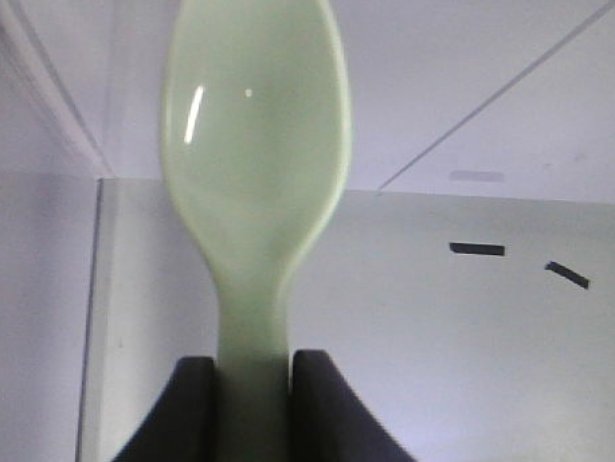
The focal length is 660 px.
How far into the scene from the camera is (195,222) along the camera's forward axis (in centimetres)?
13.0

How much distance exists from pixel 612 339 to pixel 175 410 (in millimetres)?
1287

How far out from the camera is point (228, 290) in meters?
0.123

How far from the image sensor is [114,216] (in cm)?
105.8

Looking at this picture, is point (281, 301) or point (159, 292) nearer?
point (281, 301)

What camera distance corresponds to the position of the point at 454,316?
3.950 feet

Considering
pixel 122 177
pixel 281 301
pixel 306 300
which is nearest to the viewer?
pixel 281 301

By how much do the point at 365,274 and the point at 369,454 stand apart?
109.4cm

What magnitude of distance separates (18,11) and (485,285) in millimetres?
955

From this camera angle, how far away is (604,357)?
4.061ft

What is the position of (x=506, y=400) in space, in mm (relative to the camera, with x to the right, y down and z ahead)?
(346, 297, 1205)

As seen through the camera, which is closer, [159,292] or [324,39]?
[324,39]

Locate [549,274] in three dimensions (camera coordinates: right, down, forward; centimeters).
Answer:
(42.6, 7.7, 122.8)

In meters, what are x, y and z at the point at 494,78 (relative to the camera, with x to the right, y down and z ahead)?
(0.174, -0.142, 0.643)

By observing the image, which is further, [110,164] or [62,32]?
[110,164]

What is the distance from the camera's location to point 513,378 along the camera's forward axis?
1.213m

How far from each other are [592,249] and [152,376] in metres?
0.801

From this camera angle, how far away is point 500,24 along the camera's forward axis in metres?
0.525

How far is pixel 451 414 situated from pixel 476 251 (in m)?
0.286

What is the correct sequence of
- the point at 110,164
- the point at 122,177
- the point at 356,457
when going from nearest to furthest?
1. the point at 356,457
2. the point at 110,164
3. the point at 122,177

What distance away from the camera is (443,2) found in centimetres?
47.7

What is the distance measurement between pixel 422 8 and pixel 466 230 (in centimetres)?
77.1

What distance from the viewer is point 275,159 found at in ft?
0.443
